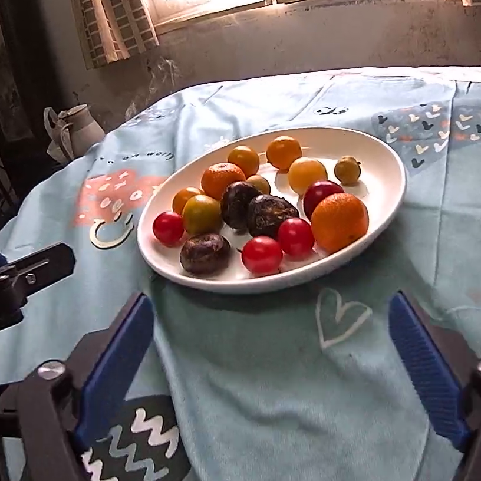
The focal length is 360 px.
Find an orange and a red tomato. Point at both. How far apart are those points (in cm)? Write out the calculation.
Orange: pixel (339, 218), depth ≈ 26.1 cm
Red tomato: pixel (296, 239), depth ≈ 27.8 cm
Offset in the image plane ≈ 3.4 cm
Depth offset = 27.8 - 26.1 = 1.7 cm
Total distance = sqrt(offset in the image plane^2 + depth offset^2) = sqrt(3.4^2 + 1.7^2) = 3.8 cm
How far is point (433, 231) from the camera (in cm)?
27.8
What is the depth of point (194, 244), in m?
0.292
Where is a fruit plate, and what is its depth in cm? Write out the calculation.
Pixel: (382, 186)
Opposite edges: (139, 245), (405, 177)
Span in the image = sqrt((405 - 139)^2 + (245 - 177)^2) = 275 px
Actual span ≈ 24.4 cm
Distance = focal length * actual span / span in the image = 360 * 24.4 / 275 = 31.9 cm
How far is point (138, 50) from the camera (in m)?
1.179
